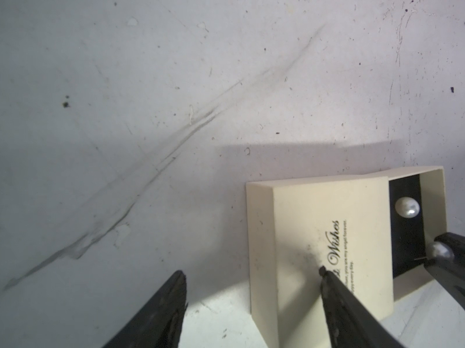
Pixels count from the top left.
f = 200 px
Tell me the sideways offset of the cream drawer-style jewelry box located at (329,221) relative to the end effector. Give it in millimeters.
Roughly 37 millimeters to the right for the cream drawer-style jewelry box located at (329,221).

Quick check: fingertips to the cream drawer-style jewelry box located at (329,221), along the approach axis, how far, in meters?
Looks like 0.017 meters.

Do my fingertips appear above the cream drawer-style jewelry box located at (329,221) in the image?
No.

